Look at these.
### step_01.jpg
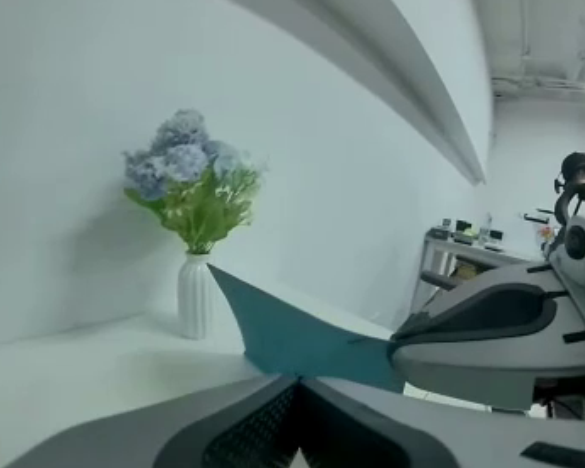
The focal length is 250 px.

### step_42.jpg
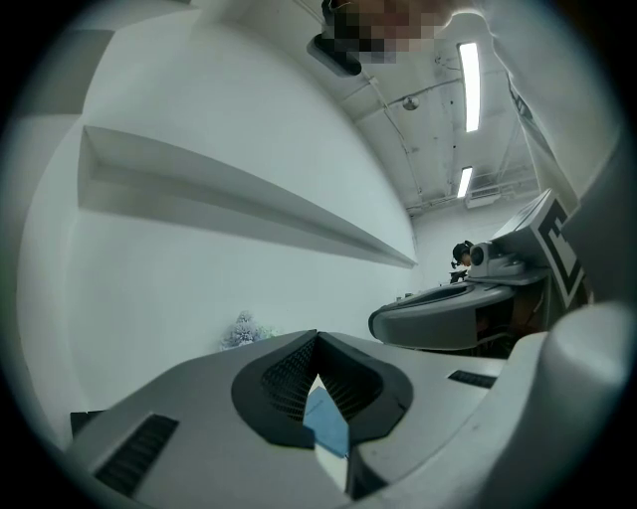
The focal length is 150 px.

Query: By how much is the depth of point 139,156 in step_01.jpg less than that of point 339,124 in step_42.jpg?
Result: 85.6 centimetres
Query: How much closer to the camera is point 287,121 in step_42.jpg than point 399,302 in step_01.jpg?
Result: 87.6 centimetres
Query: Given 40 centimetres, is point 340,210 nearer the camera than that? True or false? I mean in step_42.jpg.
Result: false
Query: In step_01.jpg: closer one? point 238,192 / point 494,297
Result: point 494,297
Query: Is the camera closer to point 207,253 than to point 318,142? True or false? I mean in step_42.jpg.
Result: true
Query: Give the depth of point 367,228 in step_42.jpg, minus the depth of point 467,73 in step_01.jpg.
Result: -24.4 centimetres
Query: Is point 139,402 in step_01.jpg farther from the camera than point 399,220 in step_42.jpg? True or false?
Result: false
